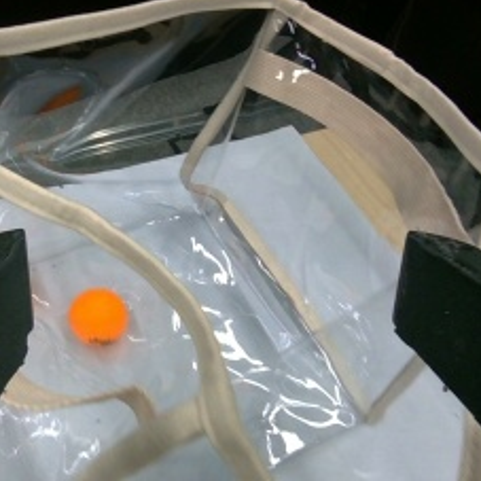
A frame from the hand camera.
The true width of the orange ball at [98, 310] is 39 mm.
